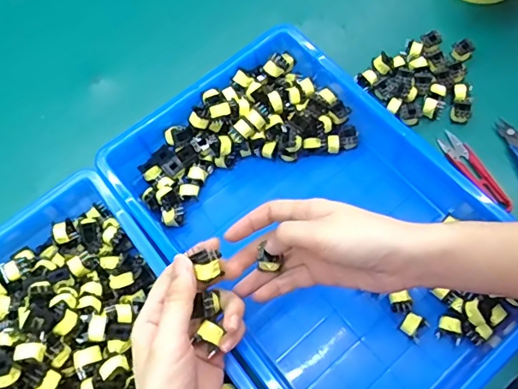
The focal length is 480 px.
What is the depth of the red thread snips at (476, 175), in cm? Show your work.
Edges: (439, 138), (511, 211)
Real size ≈ 10.5 cm
Apparent size = √((511 - 439)² + (211 - 138)²) = 103 px
Distance = focal length × real size / apparent size = 480 × 10.5 / 103 = 48.9 cm
